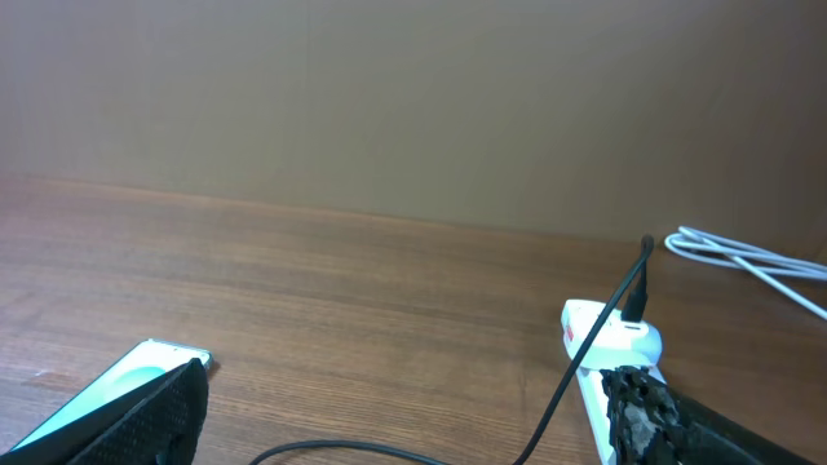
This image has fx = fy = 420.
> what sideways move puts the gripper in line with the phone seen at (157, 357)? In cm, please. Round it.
21 centimetres to the left
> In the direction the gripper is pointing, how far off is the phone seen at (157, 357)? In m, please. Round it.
0.19 metres
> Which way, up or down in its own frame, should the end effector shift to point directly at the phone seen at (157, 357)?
down
